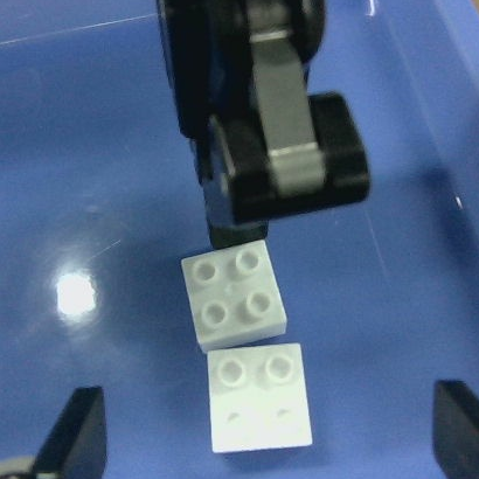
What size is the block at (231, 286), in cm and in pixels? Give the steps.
Physical size ≈ 3.3 cm
Endpoints: (223, 250), (244, 342)
Size in the image = sqrt((244 - 223)^2 + (342 - 250)^2) = 94 px
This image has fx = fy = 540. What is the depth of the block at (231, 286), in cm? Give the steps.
Depth = focal length * physical size / size in the image = 540 * 3.3 / 94 = 19.0 cm
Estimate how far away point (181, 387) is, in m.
0.20
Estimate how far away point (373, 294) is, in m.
0.21
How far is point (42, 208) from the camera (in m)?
0.24
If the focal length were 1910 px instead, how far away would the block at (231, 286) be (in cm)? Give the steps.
Depth = focal length * physical size / size in the image = 1910 * 3.3 / 94 = 67.1 cm
